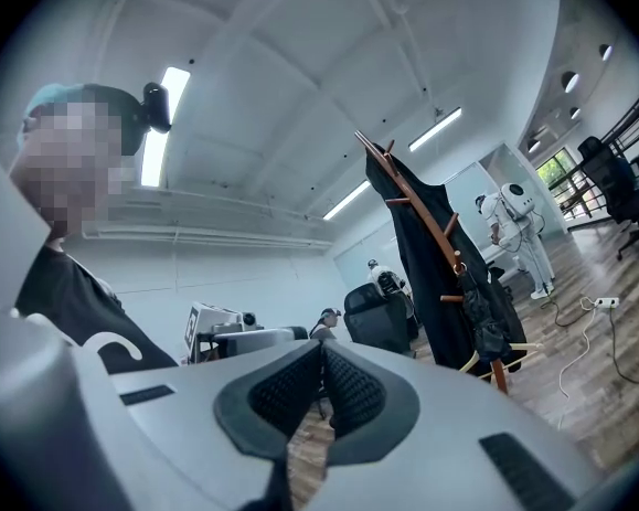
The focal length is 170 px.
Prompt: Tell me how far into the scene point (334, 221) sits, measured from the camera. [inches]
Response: Depth: 187.4 inches.

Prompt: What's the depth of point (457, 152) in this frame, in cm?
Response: 272.5 centimetres from the camera.

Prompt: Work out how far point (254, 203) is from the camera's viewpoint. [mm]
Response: About 2771 millimetres.

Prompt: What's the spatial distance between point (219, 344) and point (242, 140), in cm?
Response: About 297.0 centimetres apart.

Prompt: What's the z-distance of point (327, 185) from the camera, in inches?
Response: Estimated at 149.5 inches.

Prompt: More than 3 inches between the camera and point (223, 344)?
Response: Yes.

